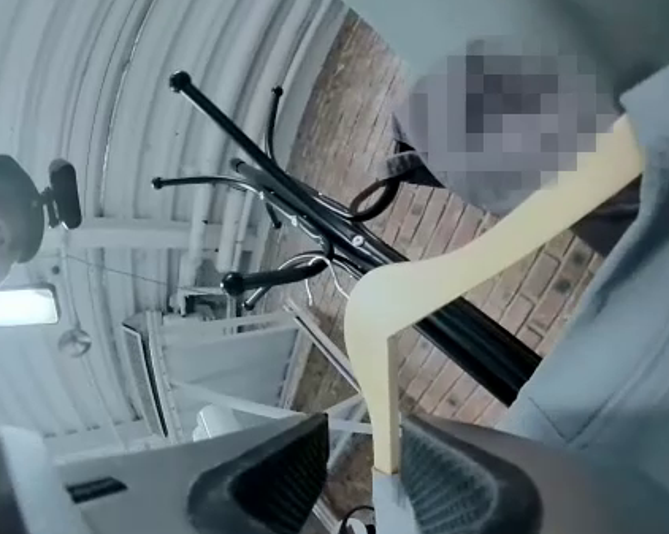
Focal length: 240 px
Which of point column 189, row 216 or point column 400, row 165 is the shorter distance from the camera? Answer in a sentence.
Point column 400, row 165 is closest.
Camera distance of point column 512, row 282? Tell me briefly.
52.0 centimeters, roughly.
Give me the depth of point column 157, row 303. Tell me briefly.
Roughly 163.0 centimeters.
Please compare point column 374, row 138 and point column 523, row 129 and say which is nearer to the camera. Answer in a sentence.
I'd say point column 523, row 129.
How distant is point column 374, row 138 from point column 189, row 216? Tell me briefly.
Around 131.6 centimeters, point to point.
